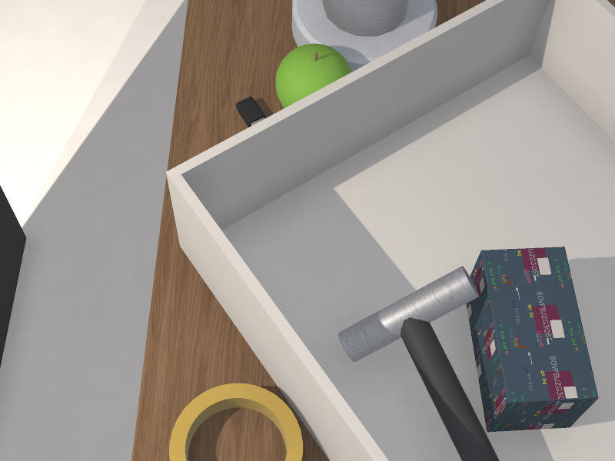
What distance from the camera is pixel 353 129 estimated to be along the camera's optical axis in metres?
0.796

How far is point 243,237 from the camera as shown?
0.793m

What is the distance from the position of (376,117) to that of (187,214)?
0.207 metres

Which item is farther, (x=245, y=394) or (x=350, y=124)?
(x=350, y=124)

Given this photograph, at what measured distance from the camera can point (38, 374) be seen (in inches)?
58.15

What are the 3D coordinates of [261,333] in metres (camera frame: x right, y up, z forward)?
(-0.034, -0.076, 0.682)

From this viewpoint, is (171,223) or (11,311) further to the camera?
(11,311)

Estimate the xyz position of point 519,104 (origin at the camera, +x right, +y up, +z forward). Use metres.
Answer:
(0.201, 0.119, 0.871)

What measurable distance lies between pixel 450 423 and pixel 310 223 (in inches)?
8.70

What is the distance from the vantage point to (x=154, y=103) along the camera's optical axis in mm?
1740

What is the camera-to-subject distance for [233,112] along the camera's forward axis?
85.9cm

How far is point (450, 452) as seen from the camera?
70.9 cm

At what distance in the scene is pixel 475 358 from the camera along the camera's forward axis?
29.32 inches

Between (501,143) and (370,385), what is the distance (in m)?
0.269

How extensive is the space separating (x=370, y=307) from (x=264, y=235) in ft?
0.366

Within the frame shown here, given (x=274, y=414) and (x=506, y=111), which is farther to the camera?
(x=506, y=111)

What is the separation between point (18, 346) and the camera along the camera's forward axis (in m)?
1.499
